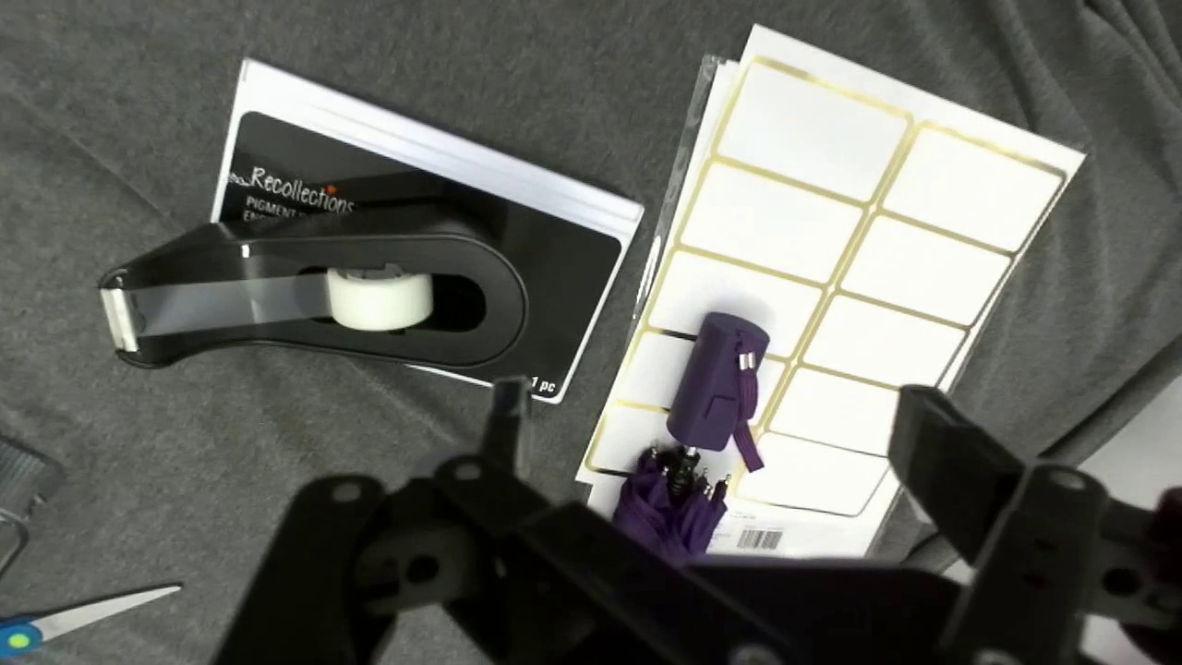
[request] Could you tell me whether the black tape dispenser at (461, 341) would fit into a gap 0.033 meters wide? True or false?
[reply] false
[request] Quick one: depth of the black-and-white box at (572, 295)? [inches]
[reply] roughly 14.7 inches
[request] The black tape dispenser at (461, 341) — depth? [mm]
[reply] roughly 304 millimeters
